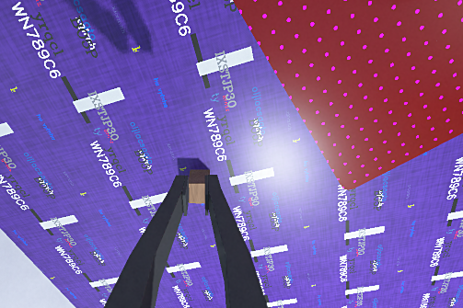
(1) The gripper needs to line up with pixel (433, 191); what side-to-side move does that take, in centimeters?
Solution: About 39.2 cm to the right, I think.
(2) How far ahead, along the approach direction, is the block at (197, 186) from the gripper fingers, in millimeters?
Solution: That'd be 119 mm.
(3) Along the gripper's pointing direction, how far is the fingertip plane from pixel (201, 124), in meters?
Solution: Roughly 0.159 m ahead of the tips.
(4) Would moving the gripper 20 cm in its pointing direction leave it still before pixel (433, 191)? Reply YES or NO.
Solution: NO
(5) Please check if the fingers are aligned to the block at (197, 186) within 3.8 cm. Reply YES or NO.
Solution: NO
